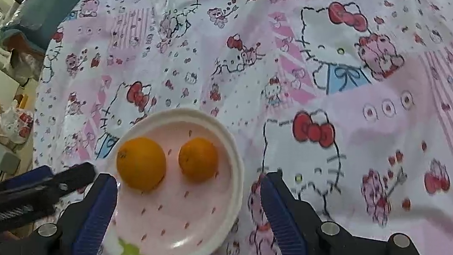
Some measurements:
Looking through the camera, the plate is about 10.9 inches away.
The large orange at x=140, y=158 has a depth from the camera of 11.2 inches.
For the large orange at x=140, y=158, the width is 2.3 inches.
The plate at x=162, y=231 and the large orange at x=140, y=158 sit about 3.5 inches from each other.
